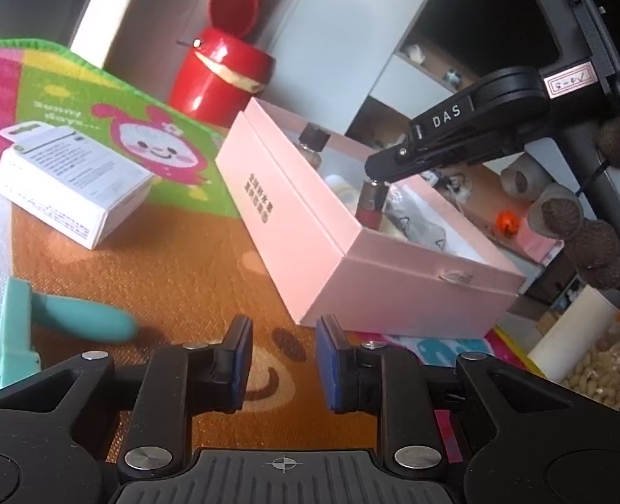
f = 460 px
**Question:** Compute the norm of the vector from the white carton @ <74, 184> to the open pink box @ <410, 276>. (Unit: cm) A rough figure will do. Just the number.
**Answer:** 19

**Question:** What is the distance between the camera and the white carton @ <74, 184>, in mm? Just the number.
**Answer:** 201

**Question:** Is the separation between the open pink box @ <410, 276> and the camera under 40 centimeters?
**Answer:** yep

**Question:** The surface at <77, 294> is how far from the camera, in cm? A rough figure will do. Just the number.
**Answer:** 18

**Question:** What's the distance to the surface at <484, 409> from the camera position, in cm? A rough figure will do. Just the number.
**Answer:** 8

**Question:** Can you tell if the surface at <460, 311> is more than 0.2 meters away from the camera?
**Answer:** yep

